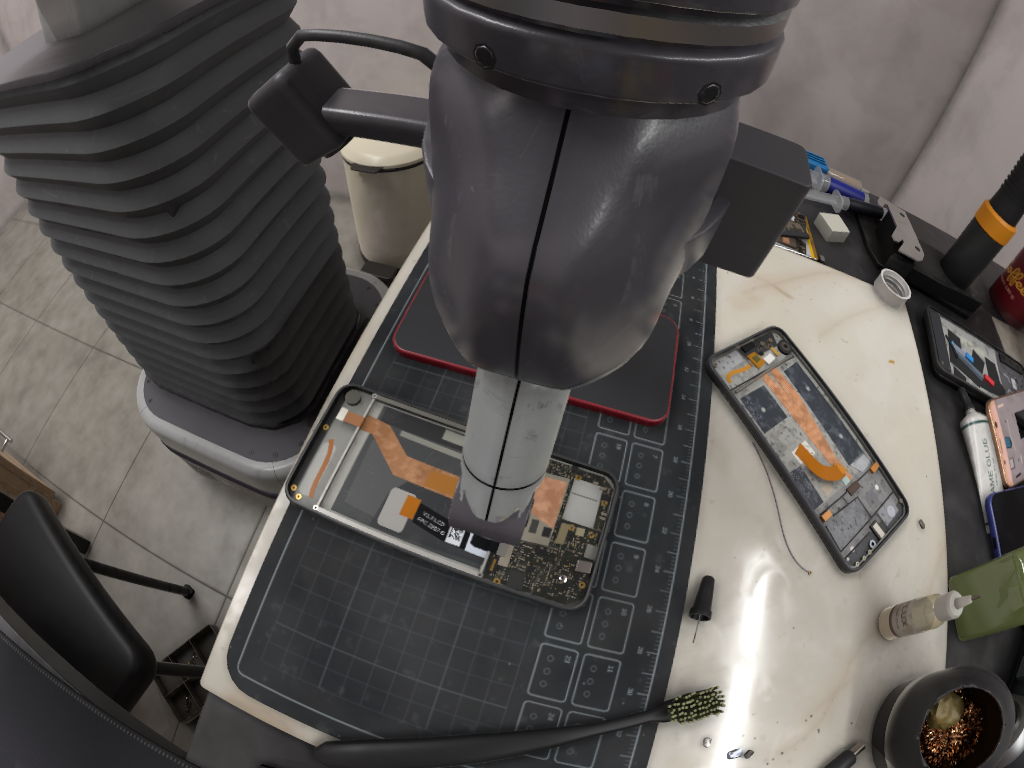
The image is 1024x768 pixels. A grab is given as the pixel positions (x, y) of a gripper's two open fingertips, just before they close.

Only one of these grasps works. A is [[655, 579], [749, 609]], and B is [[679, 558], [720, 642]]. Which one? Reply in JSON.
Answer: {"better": "A", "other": "slips"}

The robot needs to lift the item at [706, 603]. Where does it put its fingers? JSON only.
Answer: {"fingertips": [[654, 595], [742, 604]]}

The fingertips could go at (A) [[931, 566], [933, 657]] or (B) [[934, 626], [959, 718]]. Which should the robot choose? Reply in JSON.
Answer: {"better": "A", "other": "finger_hits_object"}

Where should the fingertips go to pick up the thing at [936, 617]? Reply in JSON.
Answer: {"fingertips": [[927, 559], [932, 664]]}

